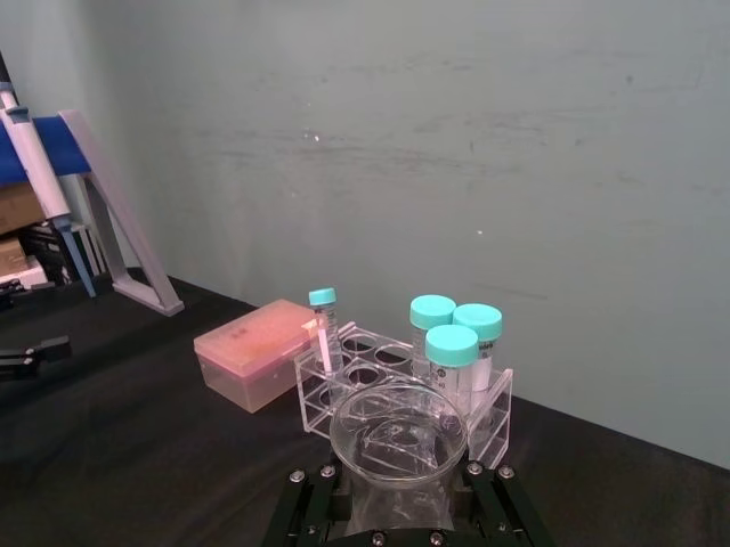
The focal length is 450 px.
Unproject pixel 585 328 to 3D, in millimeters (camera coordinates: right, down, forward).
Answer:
(318, 78, 643)

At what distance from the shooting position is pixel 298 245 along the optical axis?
0.96 meters

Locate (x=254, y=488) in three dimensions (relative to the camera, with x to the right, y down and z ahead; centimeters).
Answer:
(-8.4, 16.4, 34.1)

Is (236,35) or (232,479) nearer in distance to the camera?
(232,479)

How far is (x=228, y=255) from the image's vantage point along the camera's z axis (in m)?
1.15

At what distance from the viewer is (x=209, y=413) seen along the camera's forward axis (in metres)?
0.43

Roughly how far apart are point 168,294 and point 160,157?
2.320ft

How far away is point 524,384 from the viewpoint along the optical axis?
2.428 ft

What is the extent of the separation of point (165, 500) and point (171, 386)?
154mm

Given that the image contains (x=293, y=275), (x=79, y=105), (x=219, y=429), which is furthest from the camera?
(x=79, y=105)

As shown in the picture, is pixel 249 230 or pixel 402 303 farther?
pixel 249 230

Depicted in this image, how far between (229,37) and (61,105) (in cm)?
92.1

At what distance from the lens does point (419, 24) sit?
24.91 inches

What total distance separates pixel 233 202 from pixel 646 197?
83.2 centimetres

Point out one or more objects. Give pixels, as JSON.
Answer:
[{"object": "beaker", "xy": [398, 429]}]

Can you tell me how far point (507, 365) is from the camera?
74.7 cm

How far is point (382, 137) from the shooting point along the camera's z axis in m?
0.74

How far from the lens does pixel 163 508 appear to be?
1.080 feet
